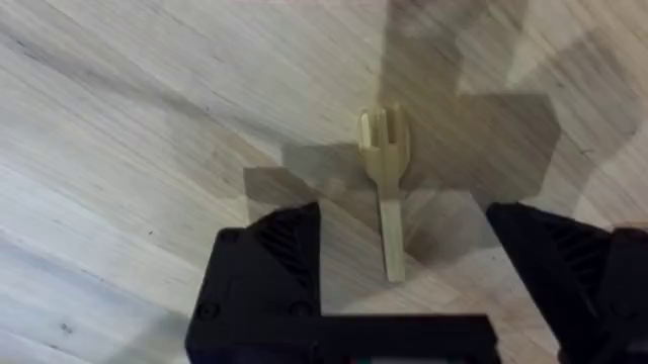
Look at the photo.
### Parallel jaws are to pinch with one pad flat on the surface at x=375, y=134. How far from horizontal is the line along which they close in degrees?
85

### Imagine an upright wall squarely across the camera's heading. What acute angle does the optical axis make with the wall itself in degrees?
31

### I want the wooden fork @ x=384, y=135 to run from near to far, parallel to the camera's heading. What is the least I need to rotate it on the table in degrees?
4

